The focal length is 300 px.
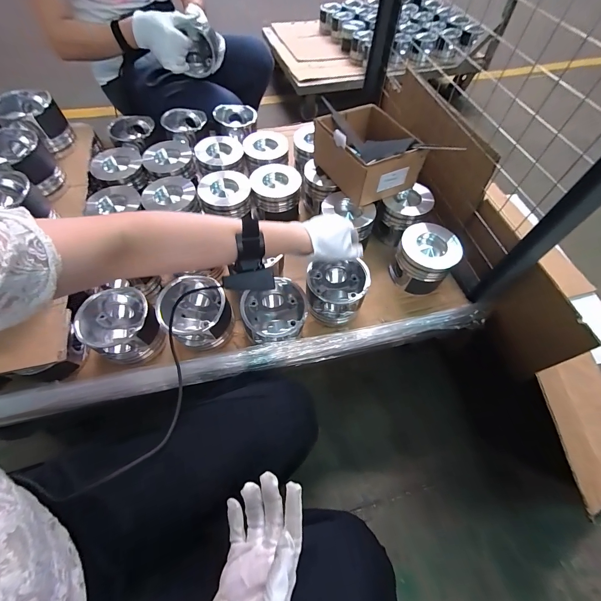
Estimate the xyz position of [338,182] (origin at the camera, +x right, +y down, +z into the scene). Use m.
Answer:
(0.082, -0.257, 0.652)

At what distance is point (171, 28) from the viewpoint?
0.72 meters

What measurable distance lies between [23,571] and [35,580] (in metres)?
0.02

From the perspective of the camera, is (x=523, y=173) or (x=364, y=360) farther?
(x=364, y=360)

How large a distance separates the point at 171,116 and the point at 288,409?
2.732ft

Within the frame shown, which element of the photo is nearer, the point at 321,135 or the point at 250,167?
the point at 321,135

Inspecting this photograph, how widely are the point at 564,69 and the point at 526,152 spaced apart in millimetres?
103

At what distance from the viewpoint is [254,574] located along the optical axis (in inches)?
11.55

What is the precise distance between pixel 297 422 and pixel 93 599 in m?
0.28

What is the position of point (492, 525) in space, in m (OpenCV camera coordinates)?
(0.418, 0.490, 0.649)

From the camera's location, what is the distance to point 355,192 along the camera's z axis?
0.62 m

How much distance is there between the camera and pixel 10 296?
0.23 m

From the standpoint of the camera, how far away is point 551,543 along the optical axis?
0.63 metres

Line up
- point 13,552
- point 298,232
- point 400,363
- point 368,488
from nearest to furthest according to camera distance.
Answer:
point 13,552
point 298,232
point 368,488
point 400,363

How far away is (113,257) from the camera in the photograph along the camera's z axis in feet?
1.03

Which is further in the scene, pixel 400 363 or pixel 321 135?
pixel 400 363

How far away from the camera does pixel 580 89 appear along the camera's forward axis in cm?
37.7

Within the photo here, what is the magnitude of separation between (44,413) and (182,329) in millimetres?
286

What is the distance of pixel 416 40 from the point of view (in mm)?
1428

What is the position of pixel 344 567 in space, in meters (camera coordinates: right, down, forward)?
(0.048, 0.292, 0.326)

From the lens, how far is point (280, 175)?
0.69m

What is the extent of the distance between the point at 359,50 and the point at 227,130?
1082 mm

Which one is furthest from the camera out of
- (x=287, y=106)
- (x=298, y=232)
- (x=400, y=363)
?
(x=287, y=106)
